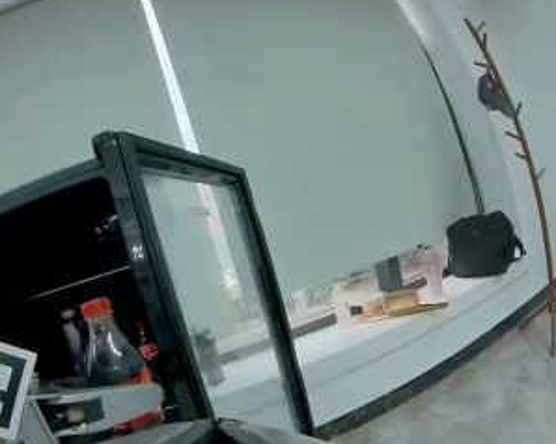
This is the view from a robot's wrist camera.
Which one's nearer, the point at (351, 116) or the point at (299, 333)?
point at (299, 333)
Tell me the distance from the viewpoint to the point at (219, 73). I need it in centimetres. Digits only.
127
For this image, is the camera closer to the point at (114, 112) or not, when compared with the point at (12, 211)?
No.
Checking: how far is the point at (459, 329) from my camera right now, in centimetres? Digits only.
125
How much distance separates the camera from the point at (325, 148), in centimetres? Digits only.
139
